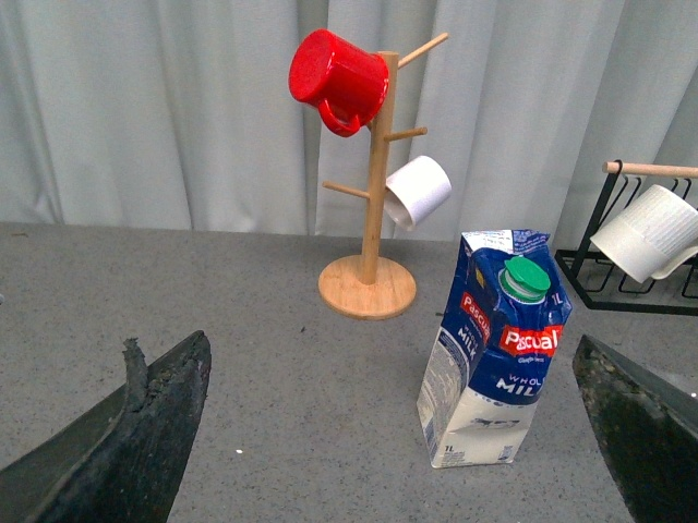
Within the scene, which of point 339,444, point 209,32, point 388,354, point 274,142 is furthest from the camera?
point 274,142

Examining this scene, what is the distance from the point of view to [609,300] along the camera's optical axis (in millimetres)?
599

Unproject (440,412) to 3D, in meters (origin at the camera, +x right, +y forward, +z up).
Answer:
(0.079, 0.372, -0.123)

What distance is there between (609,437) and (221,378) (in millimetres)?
410

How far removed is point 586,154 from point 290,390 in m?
0.56

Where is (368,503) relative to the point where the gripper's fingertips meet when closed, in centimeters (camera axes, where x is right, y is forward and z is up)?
(0.6, 24.7, -17.1)

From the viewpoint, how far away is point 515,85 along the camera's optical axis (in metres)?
0.58

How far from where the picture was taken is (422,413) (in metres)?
0.41

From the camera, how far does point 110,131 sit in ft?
2.00

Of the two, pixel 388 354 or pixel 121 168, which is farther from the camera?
pixel 121 168

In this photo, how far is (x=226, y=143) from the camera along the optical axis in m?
0.62

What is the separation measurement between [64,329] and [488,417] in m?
0.46

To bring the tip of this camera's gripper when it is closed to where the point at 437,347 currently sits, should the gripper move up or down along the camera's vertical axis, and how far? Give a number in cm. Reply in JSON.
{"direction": "down", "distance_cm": 5.0}

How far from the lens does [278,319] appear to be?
52.9cm

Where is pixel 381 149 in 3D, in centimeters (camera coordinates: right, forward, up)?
(3.6, 47.1, 12.8)

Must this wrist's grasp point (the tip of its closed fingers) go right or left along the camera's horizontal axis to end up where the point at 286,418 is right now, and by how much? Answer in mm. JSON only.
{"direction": "left", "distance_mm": 69}

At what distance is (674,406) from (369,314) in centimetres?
46.1

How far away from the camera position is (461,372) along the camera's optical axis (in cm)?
34.3

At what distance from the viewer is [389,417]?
42.0 cm

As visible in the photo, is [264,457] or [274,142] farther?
[274,142]

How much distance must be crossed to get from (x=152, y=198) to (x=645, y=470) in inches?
27.65

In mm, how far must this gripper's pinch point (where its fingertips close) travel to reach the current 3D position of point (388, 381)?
370

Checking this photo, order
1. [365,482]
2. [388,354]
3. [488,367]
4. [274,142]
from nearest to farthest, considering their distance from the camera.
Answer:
[488,367] → [365,482] → [388,354] → [274,142]

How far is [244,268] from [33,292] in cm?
26.2

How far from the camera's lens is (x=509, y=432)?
347 mm

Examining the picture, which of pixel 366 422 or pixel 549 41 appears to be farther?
pixel 549 41

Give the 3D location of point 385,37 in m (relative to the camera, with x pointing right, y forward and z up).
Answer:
(0.048, 0.556, 0.296)
